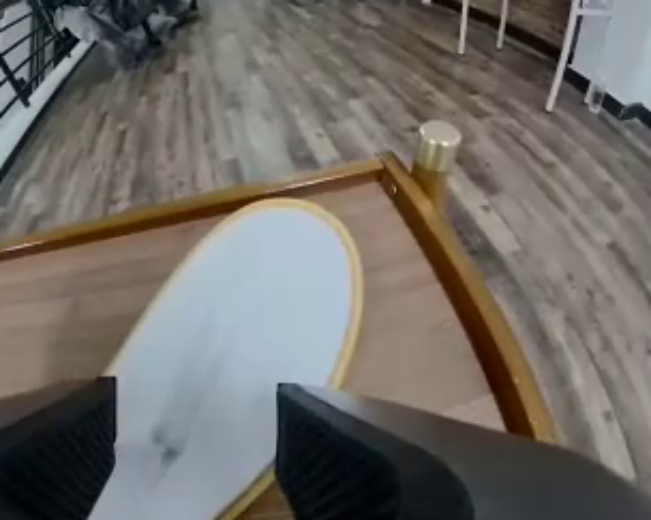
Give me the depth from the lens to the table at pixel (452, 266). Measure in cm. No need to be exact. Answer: 18 cm
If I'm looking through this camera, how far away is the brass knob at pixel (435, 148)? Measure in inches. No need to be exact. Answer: 7 in
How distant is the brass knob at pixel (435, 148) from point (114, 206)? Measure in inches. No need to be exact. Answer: 52 in
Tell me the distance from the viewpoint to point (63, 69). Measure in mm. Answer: 2191 mm
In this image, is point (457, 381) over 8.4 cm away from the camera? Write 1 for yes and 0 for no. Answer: 1
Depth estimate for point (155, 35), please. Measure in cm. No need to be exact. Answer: 208 cm
